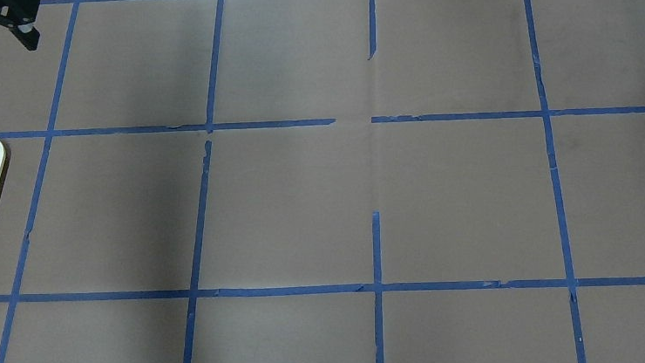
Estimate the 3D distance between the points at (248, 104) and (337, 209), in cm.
21.3
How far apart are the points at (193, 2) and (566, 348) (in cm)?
74.8
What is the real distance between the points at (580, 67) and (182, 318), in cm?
65.9
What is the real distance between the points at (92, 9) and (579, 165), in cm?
79.3
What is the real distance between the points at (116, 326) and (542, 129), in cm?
63.1
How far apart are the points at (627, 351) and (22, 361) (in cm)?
75.4
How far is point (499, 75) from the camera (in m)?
0.904
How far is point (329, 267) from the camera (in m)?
0.800
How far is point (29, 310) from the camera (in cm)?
79.8
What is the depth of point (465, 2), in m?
0.954
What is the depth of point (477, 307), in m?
0.768
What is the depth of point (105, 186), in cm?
86.4
